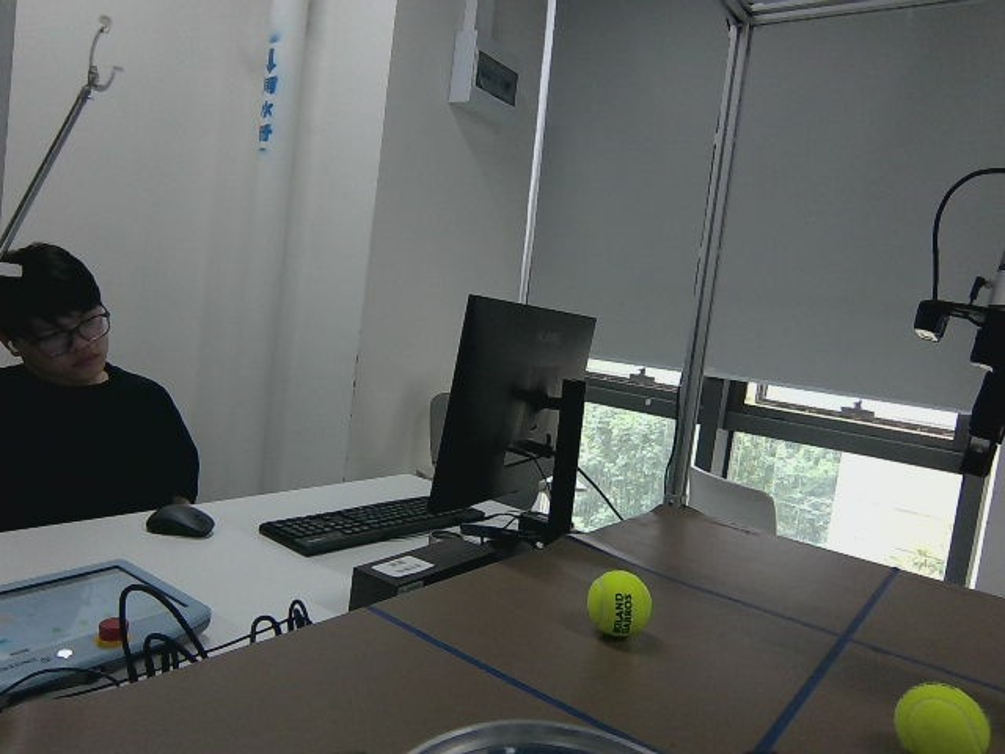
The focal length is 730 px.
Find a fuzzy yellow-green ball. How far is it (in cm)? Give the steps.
Pixel: (619, 600)
Edges: (619, 570), (619, 636)
Apparent size = 636 - 570 = 66 px
Physical size ~ 6.7 cm
Depth = focal length * physical size / apparent size = 730 * 6.7 / 66 = 74.1 cm
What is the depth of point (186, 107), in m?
2.47
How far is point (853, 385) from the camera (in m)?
2.46
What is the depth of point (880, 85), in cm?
246.0
